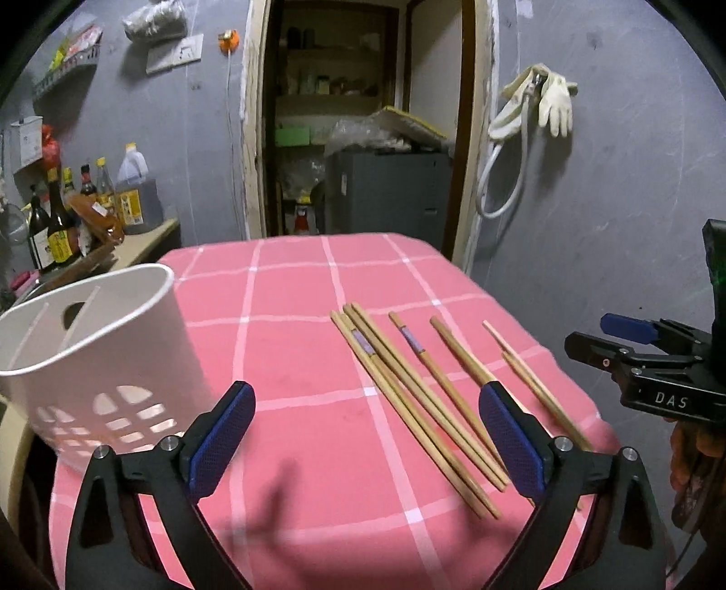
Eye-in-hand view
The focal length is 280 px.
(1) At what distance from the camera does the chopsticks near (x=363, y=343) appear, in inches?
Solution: Approximately 10.0 in.
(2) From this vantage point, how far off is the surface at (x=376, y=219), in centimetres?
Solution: Approximately 117.9 cm.
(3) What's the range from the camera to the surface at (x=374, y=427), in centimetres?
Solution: Approximately 18.6 cm.
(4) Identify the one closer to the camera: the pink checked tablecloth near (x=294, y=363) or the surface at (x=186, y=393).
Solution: The surface at (x=186, y=393).
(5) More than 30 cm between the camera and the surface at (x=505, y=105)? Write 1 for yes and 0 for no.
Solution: 1
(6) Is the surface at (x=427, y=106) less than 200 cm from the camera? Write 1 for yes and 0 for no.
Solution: 1
